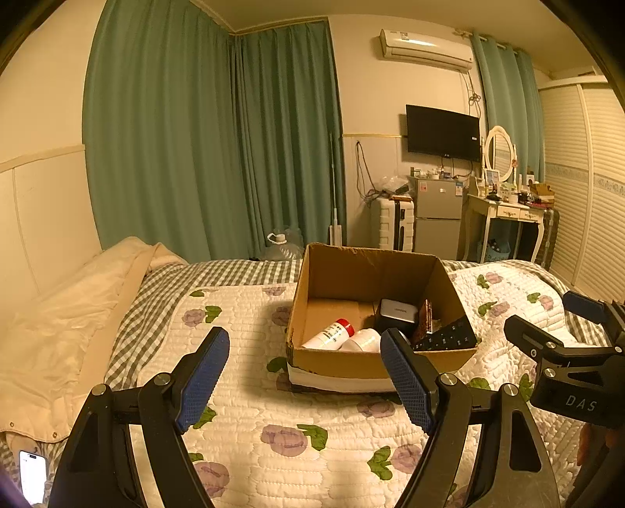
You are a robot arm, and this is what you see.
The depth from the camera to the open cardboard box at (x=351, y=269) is 382 millimeters.
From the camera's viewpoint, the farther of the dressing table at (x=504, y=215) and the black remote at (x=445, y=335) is the dressing table.
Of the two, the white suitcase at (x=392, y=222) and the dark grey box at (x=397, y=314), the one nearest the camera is the dark grey box.
